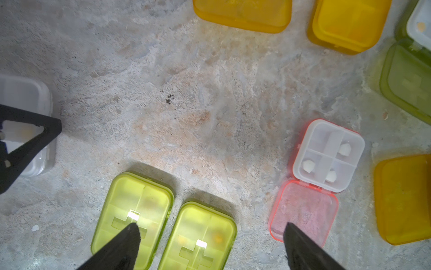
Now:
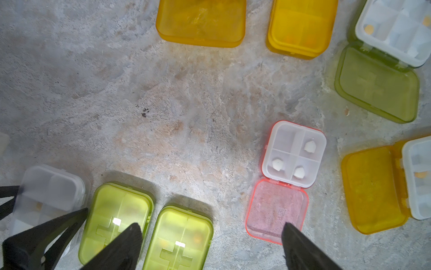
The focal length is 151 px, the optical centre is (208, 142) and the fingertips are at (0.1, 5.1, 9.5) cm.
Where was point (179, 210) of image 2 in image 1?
[201, 206]
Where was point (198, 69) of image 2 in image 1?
[231, 56]
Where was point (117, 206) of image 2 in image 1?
[136, 199]
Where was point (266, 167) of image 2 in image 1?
[297, 167]
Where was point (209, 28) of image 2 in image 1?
[247, 9]
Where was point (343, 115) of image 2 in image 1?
[381, 119]
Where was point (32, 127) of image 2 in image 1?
[44, 105]
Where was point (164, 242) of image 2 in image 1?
[185, 239]
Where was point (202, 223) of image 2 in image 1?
[225, 222]
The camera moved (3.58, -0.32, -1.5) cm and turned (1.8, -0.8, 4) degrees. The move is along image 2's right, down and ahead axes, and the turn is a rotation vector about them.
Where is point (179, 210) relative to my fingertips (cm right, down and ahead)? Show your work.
Same point in image 1: (201, 206)
Lens distortion: small
With the camera's turn undone = (201, 206) rotated by (-1.8, 0.8, -4) degrees = (208, 212)
Shift in x = 208 - 179 = 29 px
Pixels from centre = 208 - 208 = 0 px
Depth = (focal length * move right - pixels from centre * move ahead) / shift = (151 * 3.58 - 0 * (-1.5)) / 29 = (540.58 - 0) / 29 = 540.58 / 29 = 18.6 cm
Right of the camera ≈ -3.6 cm
Down from the camera ≈ 7.7 cm
From the fingertips = (right, down, depth) - fingertips = (-3.6, 7.7, 18.6) - (0.1, 5.1, 9.5) = (-3.7, 2.6, 9.1) cm
Between the fingers? no
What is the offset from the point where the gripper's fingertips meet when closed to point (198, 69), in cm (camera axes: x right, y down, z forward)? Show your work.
Same point in image 1: (231, 56)
Lens distortion: small
With the camera's turn undone = (231, 56) rotated by (-1.8, 0.8, -4) degrees = (227, 61)
Shift in x = 227 - 198 = 29 px
Pixels from centre = 227 - 208 = 19 px
Depth = (focal length * move right - pixels from centre * move ahead) / shift = (151 * 3.58 - 19 * (-1.5)) / 29 = (540.58 - (-28.5)) / 29 = 569.08 / 29 = 19.6 cm
Right of the camera ≈ -1.3 cm
Down from the camera ≈ -8.8 cm
From the fingertips = (right, down, depth) - fingertips = (-1.3, -8.8, 19.6) - (0.1, 5.1, 9.5) = (-1.4, -13.9, 10.1) cm
Between the fingers? no
